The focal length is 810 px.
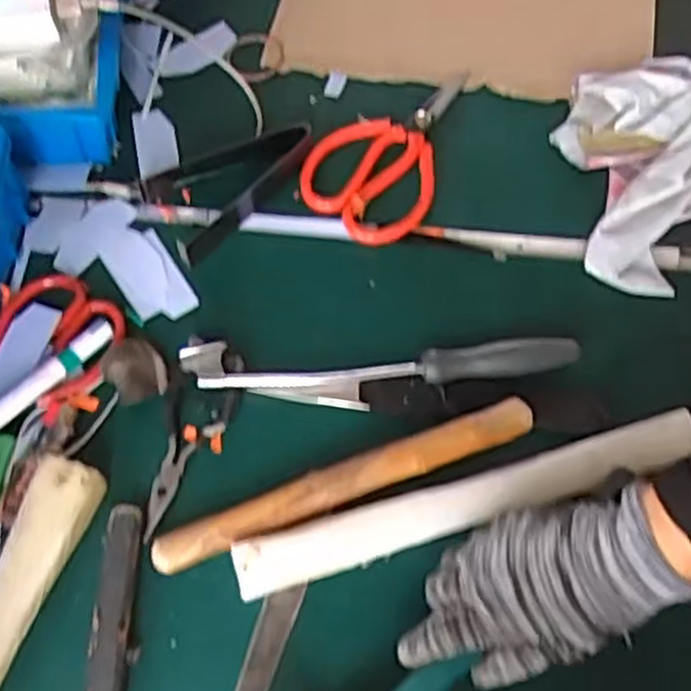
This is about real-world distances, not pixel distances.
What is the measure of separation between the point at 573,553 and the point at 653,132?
0.337 metres

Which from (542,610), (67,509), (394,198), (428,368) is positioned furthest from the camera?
(394,198)

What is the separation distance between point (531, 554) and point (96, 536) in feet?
0.870

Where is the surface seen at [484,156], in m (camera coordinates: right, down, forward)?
(0.105, -0.143, 0.629)

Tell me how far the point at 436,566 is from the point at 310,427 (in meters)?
0.120

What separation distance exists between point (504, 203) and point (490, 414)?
0.178 m

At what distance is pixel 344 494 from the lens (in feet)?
1.640

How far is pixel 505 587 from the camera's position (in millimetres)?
451

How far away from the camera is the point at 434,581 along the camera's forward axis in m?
0.467

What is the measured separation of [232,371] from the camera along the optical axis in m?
0.536

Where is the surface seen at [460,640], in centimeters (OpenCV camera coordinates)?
(6.3, 16.1, 44.1)

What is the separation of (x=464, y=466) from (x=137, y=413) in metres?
0.214

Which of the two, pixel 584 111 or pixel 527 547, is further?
pixel 584 111

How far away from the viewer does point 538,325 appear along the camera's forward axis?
0.574 metres

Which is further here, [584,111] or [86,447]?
[584,111]

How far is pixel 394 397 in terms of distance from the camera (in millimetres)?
539

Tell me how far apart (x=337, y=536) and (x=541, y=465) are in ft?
0.446

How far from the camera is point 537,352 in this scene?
543 mm

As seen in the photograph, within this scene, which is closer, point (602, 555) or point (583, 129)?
point (602, 555)

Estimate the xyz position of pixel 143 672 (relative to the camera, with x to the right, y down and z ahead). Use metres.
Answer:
(-0.120, 0.194, 0.471)

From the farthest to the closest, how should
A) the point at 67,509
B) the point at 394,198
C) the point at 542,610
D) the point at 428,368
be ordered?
the point at 394,198 > the point at 428,368 > the point at 67,509 > the point at 542,610

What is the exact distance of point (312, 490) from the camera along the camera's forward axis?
19.59 inches

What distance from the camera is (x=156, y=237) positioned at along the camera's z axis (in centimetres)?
58.1
